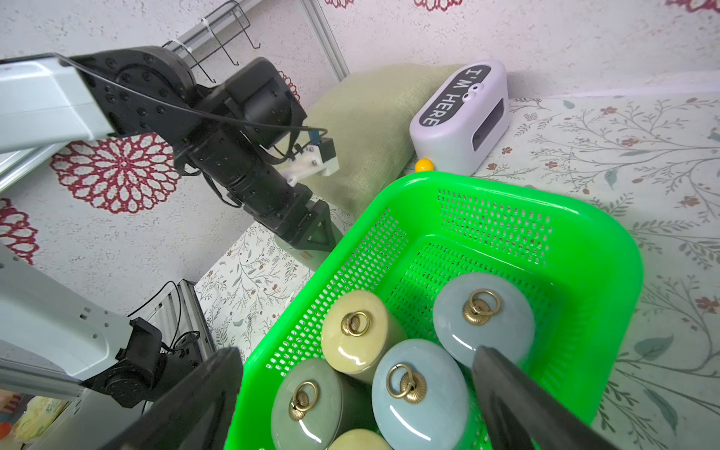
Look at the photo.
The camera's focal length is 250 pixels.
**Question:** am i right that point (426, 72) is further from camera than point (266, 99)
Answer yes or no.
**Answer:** Yes.

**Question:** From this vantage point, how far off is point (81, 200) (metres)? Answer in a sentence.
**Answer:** The estimated depth of point (81, 200) from the camera is 0.522 m.

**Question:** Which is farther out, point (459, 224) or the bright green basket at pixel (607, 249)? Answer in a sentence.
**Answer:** Of point (459, 224) and the bright green basket at pixel (607, 249), the more distant from the viewpoint is point (459, 224).

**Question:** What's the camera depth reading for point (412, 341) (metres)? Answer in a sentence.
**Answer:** The distance from the camera to point (412, 341) comes out to 0.231 m.

